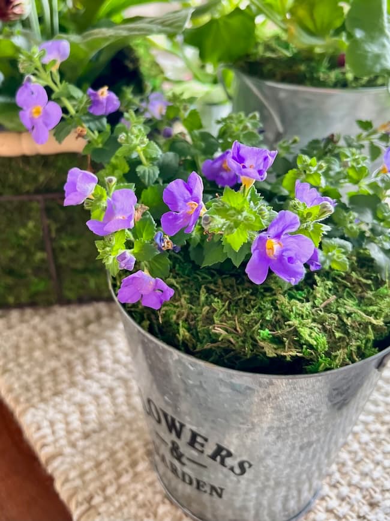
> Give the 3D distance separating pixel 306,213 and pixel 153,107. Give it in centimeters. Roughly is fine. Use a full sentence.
Going straight from pixel 306,213 to pixel 153,107 covers 14 cm.
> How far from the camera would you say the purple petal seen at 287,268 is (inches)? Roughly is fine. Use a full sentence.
The z-distance from the camera to the purple petal seen at 287,268 is 12 in.
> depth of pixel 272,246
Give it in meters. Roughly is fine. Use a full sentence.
The distance from the camera to pixel 272,246 is 0.30 m.
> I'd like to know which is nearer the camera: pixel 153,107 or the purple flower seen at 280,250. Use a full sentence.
Between pixel 153,107 and the purple flower seen at 280,250, the one more in the foreground is the purple flower seen at 280,250.
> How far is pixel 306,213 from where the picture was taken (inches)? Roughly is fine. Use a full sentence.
Pixel 306,213 is at a depth of 12 in.
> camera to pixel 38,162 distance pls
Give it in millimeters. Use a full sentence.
The depth of pixel 38,162 is 431 mm.
